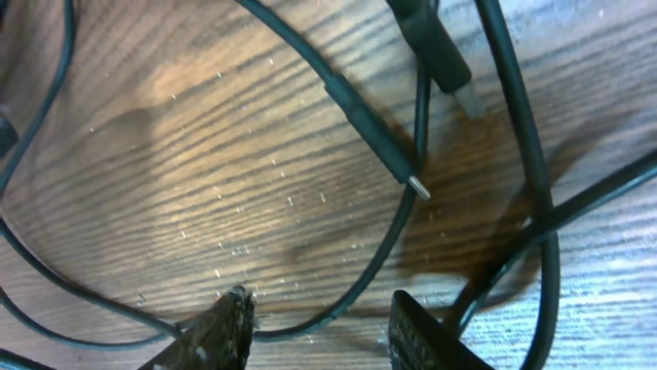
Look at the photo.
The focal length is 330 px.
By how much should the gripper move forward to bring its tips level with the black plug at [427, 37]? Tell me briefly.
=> Roughly 1.1cm.
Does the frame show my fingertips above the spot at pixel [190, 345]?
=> Yes.
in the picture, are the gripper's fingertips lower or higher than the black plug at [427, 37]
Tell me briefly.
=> The gripper's fingertips are lower in the picture.
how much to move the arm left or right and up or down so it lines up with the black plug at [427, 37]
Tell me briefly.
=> Translate 2.3cm right and 7.0cm up.
